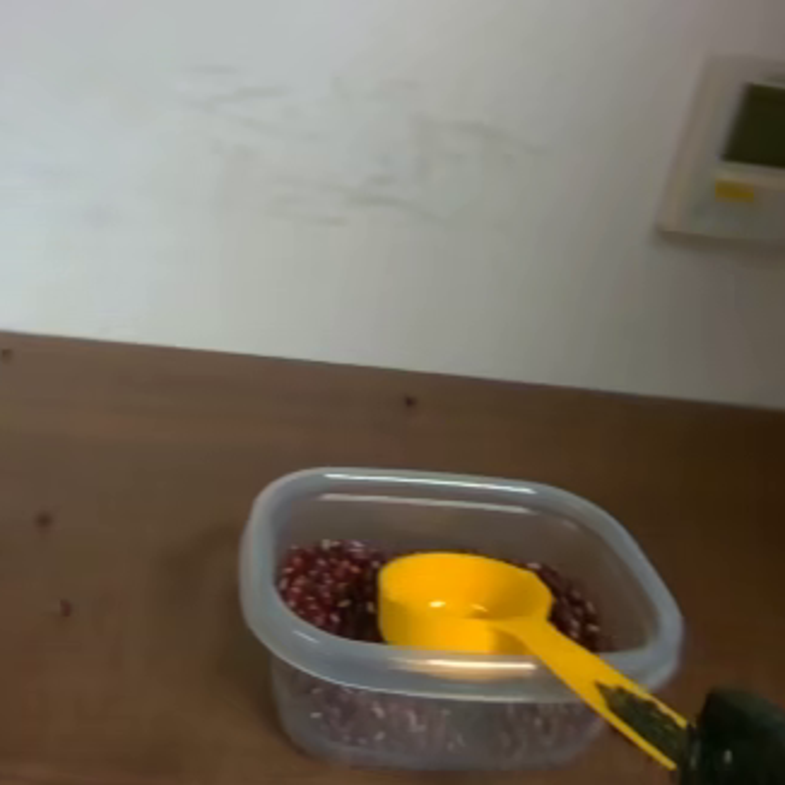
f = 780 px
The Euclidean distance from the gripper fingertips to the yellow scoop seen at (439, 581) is 23.1 cm.
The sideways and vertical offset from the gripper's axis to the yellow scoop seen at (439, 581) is 4.6 cm right and 11.7 cm down.
